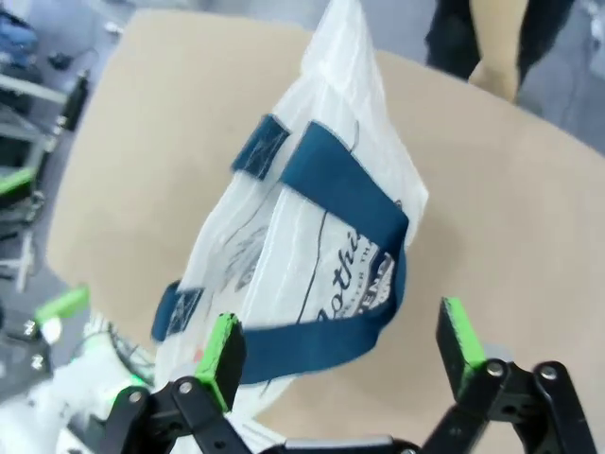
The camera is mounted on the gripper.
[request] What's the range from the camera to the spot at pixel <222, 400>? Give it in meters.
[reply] 0.107 m
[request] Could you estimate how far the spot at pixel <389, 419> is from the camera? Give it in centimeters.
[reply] 43.7 cm
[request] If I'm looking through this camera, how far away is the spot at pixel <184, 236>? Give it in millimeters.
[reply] 547 mm
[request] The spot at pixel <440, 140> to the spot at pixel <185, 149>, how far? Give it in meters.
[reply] 0.402 m
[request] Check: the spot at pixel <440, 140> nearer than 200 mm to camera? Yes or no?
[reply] no
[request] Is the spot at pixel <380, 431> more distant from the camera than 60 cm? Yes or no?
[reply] no
